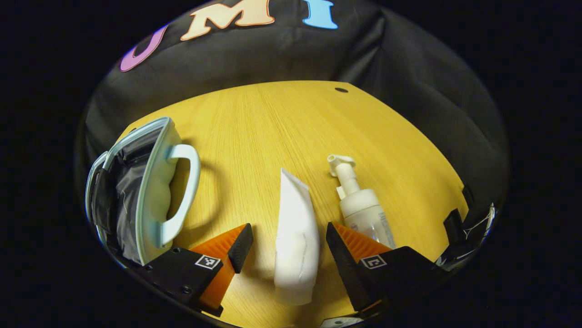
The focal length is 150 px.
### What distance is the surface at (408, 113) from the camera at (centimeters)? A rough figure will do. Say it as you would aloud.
fifty-two centimetres

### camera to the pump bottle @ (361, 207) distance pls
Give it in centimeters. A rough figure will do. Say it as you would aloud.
thirteen centimetres

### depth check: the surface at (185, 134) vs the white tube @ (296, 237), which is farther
the surface at (185, 134)

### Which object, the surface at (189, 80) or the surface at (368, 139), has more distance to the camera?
the surface at (189, 80)

